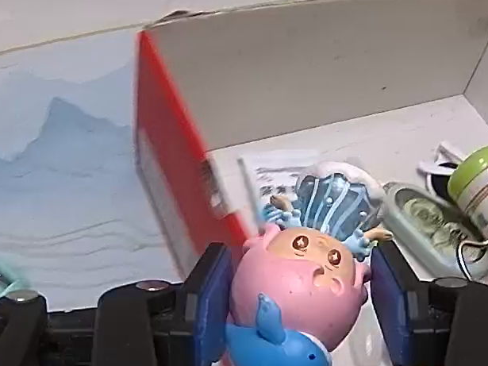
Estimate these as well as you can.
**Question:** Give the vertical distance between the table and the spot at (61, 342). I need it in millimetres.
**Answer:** 205

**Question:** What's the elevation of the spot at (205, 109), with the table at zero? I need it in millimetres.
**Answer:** 43

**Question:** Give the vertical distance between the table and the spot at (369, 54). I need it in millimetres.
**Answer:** 65

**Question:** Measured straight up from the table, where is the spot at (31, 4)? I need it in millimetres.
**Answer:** 0

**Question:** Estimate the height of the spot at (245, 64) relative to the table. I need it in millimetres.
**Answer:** 74

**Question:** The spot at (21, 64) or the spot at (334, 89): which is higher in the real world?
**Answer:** spot at (334, 89)

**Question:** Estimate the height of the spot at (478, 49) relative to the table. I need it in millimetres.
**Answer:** 53

